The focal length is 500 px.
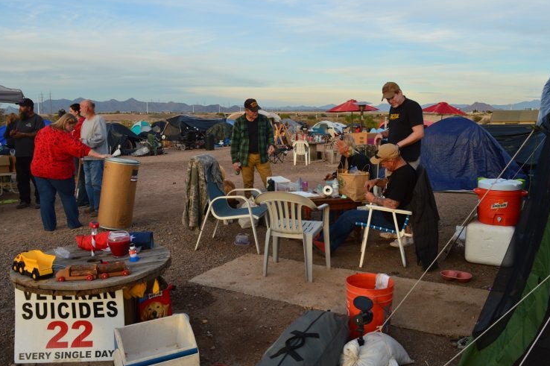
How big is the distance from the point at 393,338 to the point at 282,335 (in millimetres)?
754

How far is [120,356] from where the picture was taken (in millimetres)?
2822

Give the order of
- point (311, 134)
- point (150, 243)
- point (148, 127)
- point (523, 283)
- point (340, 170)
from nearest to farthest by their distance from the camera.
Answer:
point (523, 283) < point (150, 243) < point (340, 170) < point (311, 134) < point (148, 127)

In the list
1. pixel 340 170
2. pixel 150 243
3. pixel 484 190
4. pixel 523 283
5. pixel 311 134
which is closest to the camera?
pixel 523 283

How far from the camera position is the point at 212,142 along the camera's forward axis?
880 inches

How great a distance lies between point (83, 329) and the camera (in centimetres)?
316

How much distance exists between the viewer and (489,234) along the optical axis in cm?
514

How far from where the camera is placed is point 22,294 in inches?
123

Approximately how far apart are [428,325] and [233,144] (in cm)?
378

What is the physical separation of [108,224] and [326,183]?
306 cm

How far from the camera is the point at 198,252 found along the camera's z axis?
5874 mm

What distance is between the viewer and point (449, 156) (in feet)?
31.3

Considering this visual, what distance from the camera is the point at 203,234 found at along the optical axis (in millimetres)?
6585

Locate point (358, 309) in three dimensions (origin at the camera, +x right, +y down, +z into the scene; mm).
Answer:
(575, 877, 3445)

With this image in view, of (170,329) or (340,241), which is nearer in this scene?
(170,329)

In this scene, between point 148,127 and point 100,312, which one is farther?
point 148,127

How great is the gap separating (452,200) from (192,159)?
506 cm

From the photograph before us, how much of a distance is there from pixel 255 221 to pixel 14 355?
3.75 metres

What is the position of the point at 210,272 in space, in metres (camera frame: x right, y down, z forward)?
(-0.66, 0.92, 5.11)

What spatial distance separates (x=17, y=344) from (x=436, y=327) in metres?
2.89

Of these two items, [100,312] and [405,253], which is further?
[405,253]

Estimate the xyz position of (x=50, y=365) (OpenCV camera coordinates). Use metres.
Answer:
(-1.43, 1.16, 3.17)

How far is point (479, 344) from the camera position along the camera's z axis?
2925 mm
